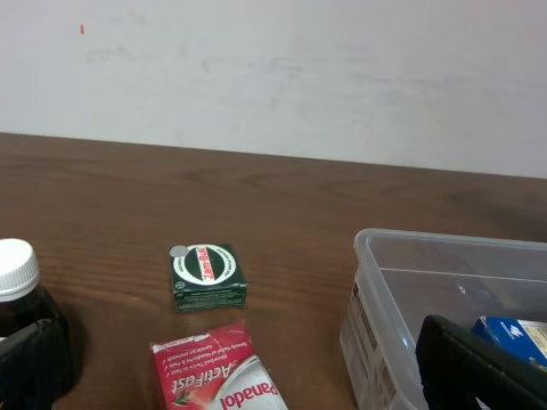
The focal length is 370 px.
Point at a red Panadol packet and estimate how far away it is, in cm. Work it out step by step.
Location: (211, 370)
Opposite edges: (162, 390), (262, 365)
Apparent size = √((262 - 162)² + (390 - 365)²) = 103 px
True size ≈ 6.5 cm
Distance = focal length × true size / apparent size = 370 × 6.5 / 103 = 23.3 cm
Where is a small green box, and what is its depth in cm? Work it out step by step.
Location: (209, 279)
Opposite edges: (171, 279), (242, 275)
Apparent size = √((242 - 171)² + (279 - 275)²) = 71 px
True size ≈ 6.2 cm
Distance = focal length × true size / apparent size = 370 × 6.2 / 71 = 32.3 cm
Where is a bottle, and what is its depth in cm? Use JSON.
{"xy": [18, 303], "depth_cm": 19.7}
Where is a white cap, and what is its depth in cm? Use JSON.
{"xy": [3, 263], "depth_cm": 19.1}
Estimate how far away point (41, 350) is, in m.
0.090
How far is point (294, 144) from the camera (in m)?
0.611
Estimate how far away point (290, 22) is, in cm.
51.5
